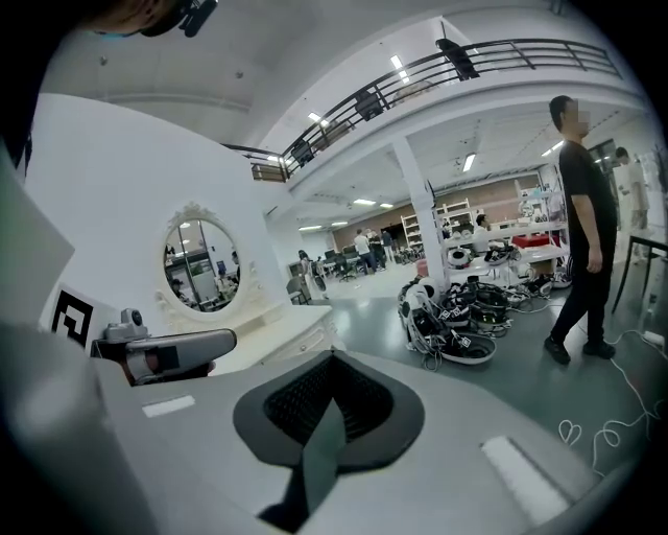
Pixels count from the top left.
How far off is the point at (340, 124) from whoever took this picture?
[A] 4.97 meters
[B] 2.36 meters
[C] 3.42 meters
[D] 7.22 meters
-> [B] 2.36 meters
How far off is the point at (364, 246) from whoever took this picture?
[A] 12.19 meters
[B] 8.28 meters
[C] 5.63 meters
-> [C] 5.63 meters
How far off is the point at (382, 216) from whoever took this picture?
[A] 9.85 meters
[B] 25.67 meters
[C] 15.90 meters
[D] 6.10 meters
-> [D] 6.10 meters
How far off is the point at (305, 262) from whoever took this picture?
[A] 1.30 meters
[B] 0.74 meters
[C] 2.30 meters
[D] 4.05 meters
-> [D] 4.05 meters
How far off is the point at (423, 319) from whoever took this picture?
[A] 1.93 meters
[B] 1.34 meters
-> [B] 1.34 meters
